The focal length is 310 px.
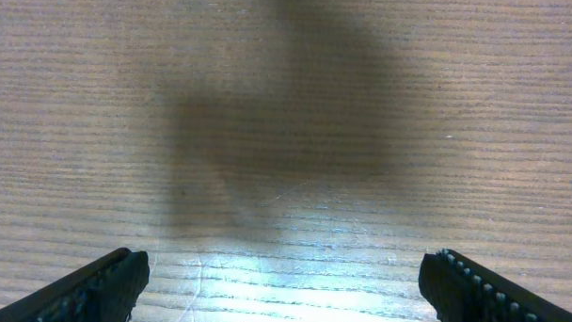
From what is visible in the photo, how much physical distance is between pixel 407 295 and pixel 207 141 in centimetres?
12.6

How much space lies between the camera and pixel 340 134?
15.2 cm

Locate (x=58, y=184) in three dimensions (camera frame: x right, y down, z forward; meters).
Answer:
(-0.114, 0.012, 0.152)

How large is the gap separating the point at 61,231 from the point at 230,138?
0.097 m

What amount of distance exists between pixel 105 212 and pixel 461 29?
0.201 m

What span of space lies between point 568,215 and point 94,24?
258 millimetres

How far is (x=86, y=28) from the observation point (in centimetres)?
15.2

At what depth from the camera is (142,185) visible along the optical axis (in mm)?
152

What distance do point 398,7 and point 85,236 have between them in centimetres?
19.5

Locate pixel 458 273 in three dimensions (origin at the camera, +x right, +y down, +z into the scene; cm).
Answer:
(4.6, 3.0, 8.1)

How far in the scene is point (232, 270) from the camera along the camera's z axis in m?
0.152

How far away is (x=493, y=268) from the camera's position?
0.502 ft

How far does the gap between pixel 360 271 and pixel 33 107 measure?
7.24 inches

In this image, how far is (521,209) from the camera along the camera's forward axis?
15.3cm

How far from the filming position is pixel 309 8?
5.99 inches

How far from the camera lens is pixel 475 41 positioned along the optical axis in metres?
0.152

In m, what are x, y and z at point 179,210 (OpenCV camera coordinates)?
(-0.053, 0.025, 0.152)

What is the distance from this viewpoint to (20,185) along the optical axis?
5.98 inches
